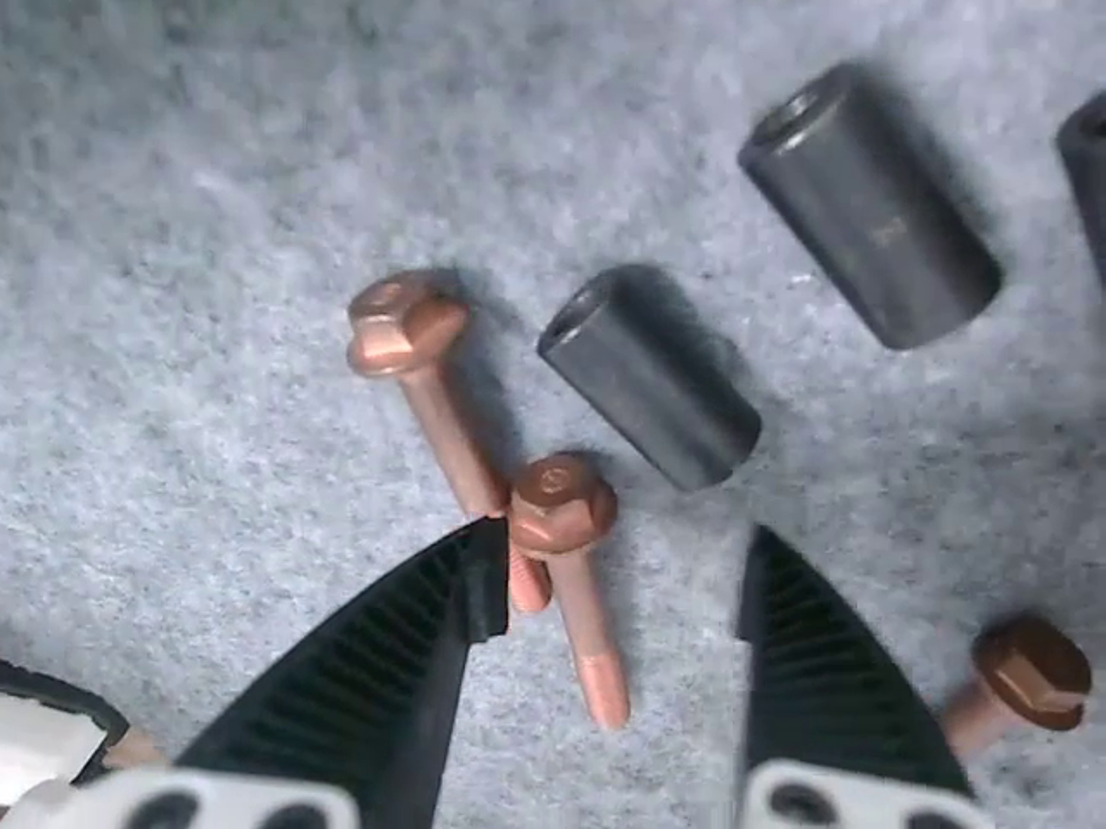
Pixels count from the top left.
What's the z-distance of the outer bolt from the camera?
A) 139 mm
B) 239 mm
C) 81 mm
A) 139 mm
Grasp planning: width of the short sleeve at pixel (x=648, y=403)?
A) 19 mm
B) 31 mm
A) 19 mm
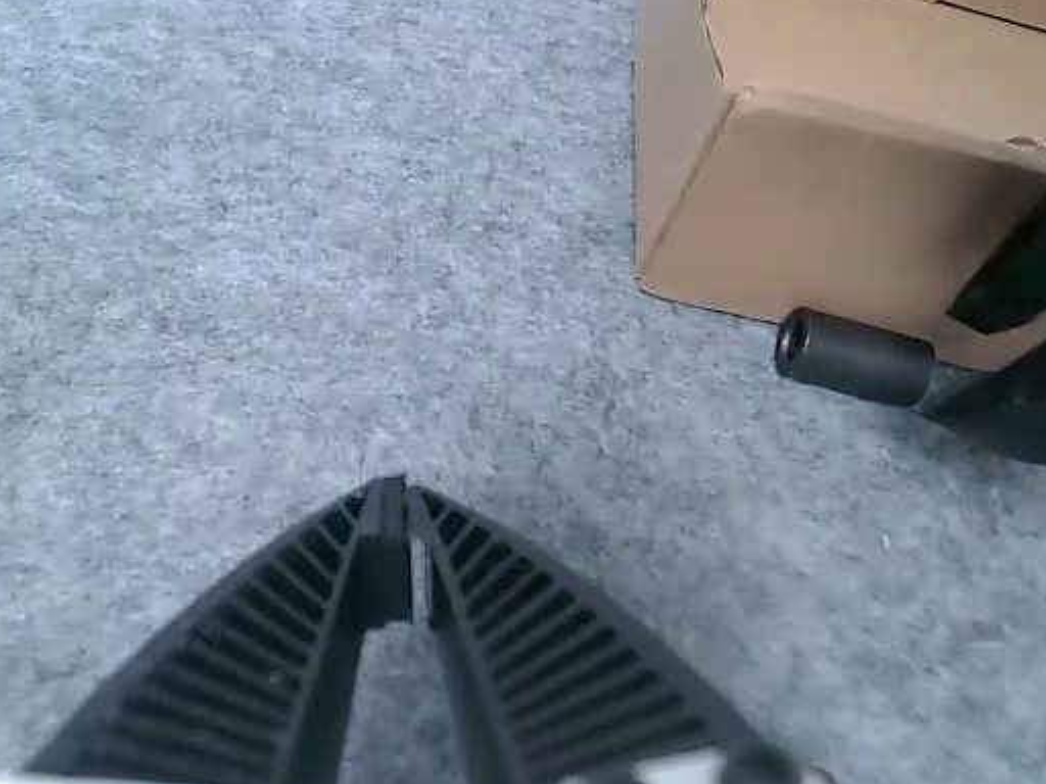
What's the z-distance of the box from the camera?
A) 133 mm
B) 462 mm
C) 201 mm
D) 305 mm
C) 201 mm
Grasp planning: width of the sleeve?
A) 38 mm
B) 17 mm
B) 17 mm
